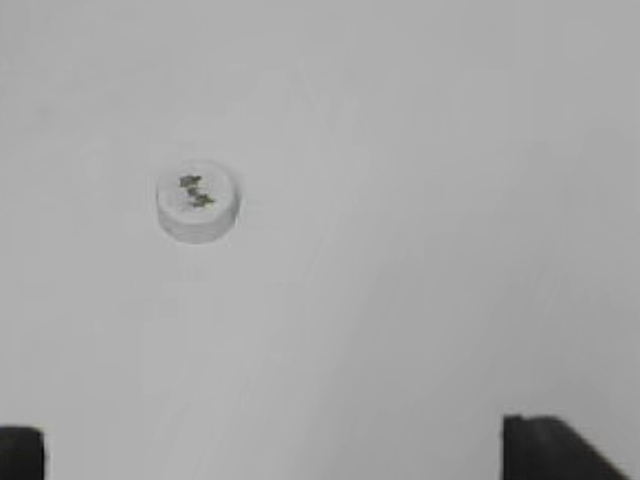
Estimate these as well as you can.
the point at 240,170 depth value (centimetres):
41.6
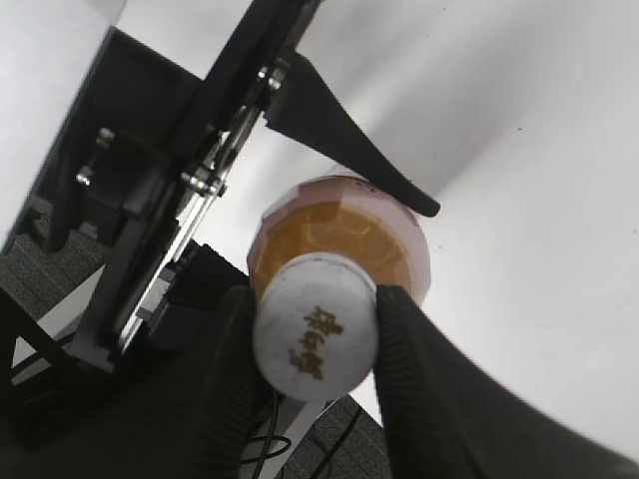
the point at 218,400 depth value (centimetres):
7.7
